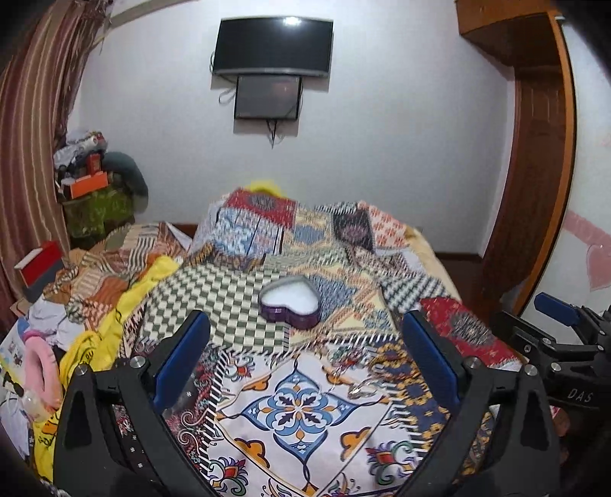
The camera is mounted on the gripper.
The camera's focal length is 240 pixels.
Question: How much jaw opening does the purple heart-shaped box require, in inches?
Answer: 3.9

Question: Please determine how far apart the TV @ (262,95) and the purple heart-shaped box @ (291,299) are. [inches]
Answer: 52.3

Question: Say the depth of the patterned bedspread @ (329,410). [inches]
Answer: 7.6

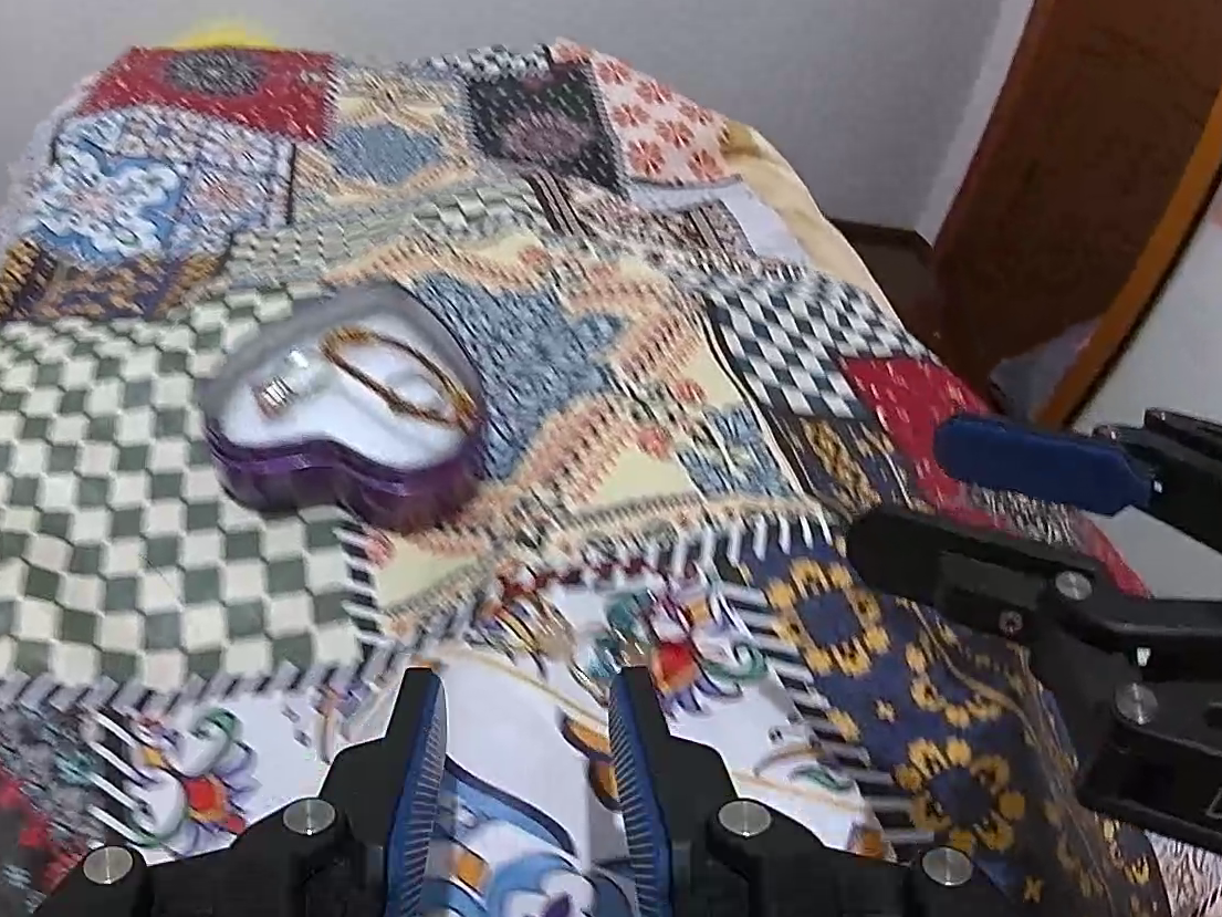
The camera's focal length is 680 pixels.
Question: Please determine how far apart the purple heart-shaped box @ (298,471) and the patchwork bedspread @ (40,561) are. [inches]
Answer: 4.0

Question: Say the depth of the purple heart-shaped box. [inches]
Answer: 8.7

